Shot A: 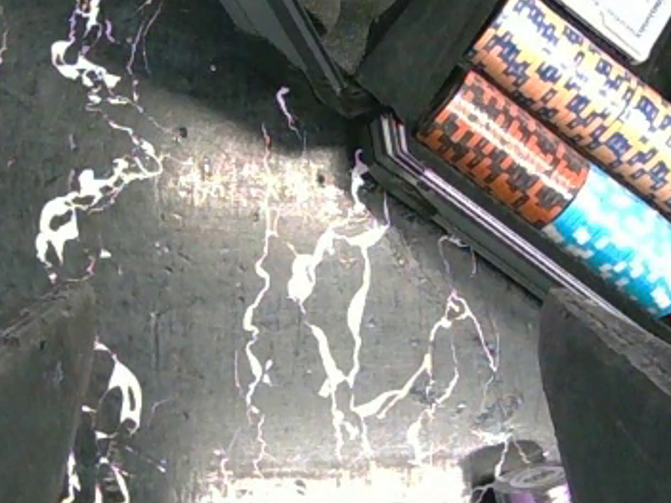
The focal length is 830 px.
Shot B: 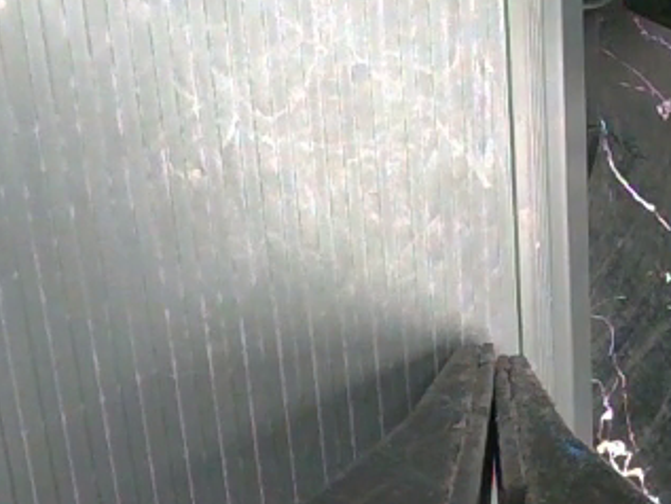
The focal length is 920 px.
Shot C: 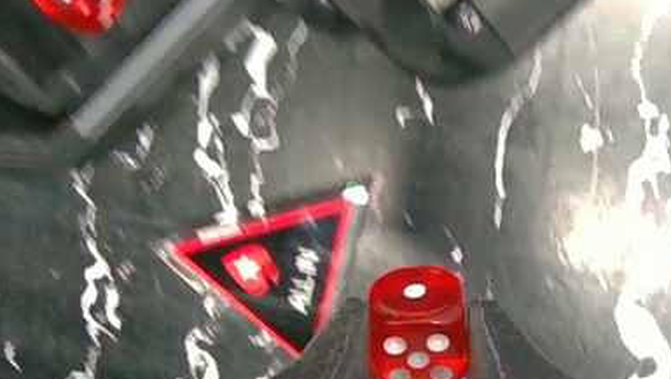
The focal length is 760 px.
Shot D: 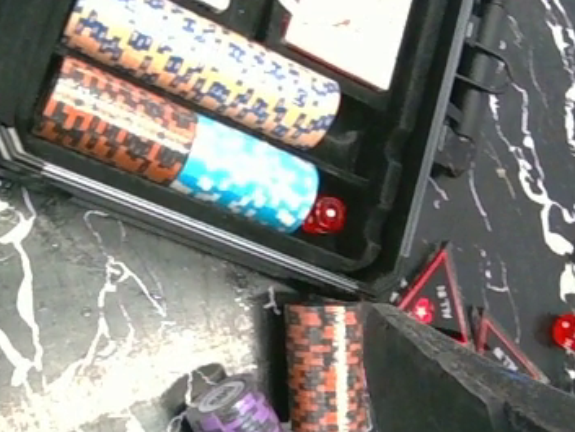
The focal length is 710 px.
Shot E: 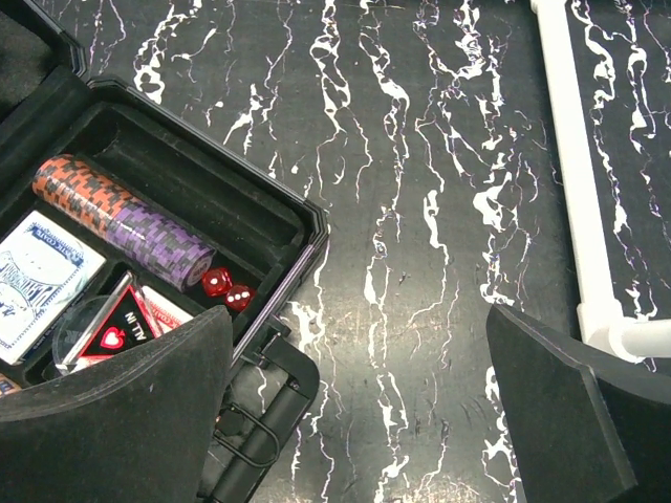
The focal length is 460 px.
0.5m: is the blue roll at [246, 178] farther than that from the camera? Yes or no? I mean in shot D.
No
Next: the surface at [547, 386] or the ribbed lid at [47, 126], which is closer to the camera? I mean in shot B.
It looks like the ribbed lid at [47, 126] is nearer.
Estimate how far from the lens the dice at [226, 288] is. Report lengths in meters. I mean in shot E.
The depth is 0.348m.
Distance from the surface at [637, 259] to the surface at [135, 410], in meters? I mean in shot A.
Somewhere around 0.221m.
